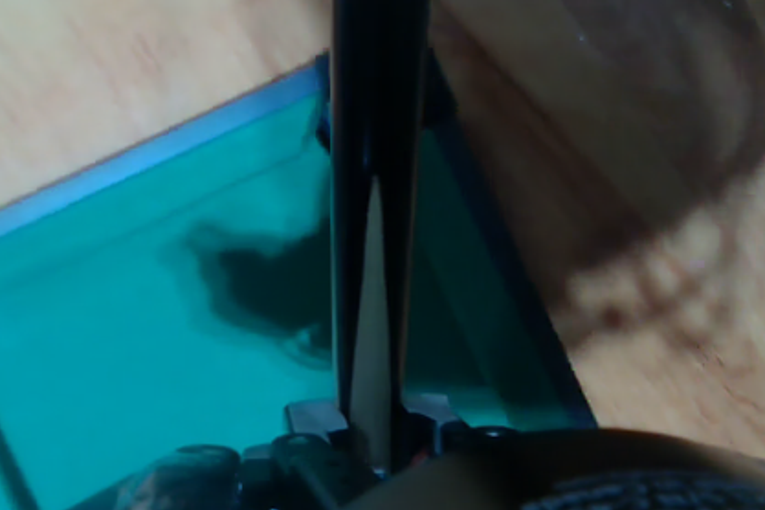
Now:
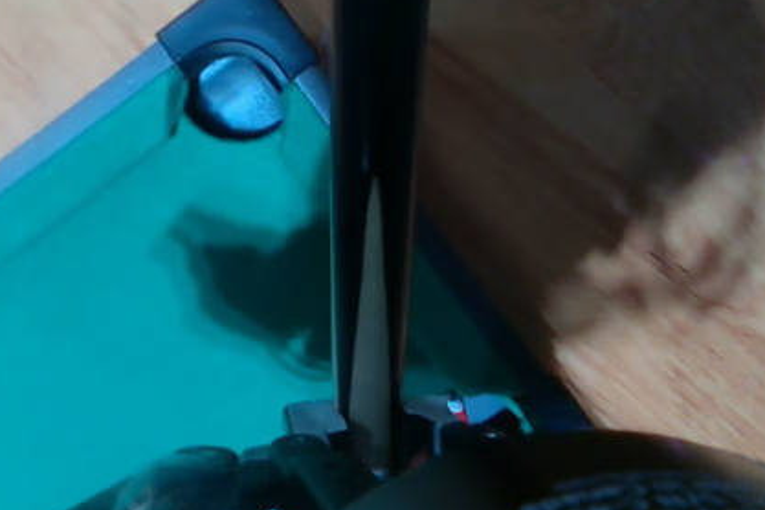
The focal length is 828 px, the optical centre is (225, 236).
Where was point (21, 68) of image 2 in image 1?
[154, 59]
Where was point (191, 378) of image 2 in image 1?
[270, 379]
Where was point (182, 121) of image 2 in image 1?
[312, 140]
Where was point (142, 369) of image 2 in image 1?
[226, 361]
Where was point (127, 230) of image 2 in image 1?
[241, 230]
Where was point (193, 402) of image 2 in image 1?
[268, 401]
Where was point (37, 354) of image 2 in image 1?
[133, 328]
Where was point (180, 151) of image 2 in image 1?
[306, 168]
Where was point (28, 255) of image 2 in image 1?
[144, 235]
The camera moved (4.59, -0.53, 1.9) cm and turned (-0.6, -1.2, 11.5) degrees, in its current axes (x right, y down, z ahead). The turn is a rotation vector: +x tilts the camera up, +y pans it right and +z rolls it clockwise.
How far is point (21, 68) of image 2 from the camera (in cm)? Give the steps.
Match in image 1: (154, 59)
Lens distortion: small
With the camera's turn undone = (154, 59) rotated by (0.6, 1.2, -11.5) degrees = (136, 66)
Disparity in x = 136 - 21 = 115 px
Pixels from centre = 136 - 225 = -89 px
Depth = (focal length × move right - pixels from centre × move ahead) / disparity = (828 × 4.59 - (-89) × 1.9) / 115 = (3800.52 - (-169.1)) / 115 = 3969.62 / 115 = 34.5 cm
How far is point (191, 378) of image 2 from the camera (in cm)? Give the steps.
Match in image 1: (270, 379)
Lens distortion: small
With the camera's turn undone = (270, 379) rotated by (0.6, 1.2, -11.5) degrees = (314, 357)
Disparity in x = 314 - 191 = 123 px
Pixels from centre = 314 - 225 = 89 px
Depth = (focal length × move right - pixels from centre × move ahead) / disparity = (828 × 4.59 - 89 × 1.9) / 123 = (3800.52 - 169.1) / 123 = 3631.42 / 123 = 29.5 cm
